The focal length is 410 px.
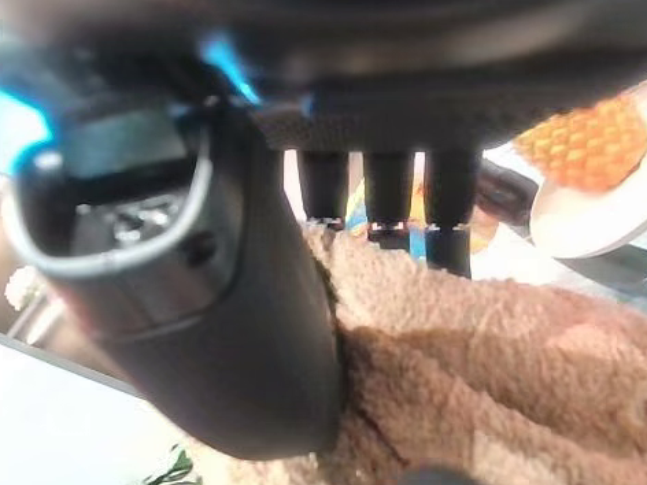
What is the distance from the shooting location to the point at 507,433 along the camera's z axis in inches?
2.68

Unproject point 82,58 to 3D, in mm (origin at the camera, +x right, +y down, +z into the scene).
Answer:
(-28, -21, 51)

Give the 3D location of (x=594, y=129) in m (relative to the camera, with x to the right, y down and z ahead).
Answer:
(0.223, -0.093, 0.326)

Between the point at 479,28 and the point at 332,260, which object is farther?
the point at 332,260

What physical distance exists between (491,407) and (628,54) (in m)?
0.057

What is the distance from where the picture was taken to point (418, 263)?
0.282 feet

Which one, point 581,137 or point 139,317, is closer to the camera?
point 139,317

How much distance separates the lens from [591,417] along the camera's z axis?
0.228 ft

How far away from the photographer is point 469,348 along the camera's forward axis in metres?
0.075

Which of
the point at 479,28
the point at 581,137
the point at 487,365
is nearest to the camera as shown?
the point at 479,28

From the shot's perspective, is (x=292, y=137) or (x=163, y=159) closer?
(x=163, y=159)

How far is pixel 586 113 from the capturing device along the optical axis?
0.328 metres

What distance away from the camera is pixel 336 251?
91 millimetres

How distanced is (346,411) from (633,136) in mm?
372

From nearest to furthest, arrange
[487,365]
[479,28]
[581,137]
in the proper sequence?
[479,28], [487,365], [581,137]

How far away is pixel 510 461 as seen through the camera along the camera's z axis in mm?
66

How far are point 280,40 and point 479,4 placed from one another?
2.3 cm

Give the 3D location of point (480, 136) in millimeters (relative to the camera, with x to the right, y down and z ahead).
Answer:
(29, -19, 73)

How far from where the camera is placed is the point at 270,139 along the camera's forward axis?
7.7 cm

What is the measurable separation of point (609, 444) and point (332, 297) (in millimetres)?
56

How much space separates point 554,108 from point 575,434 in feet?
0.183

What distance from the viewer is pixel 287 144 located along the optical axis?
8.1 centimetres

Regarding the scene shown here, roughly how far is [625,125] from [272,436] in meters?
0.385
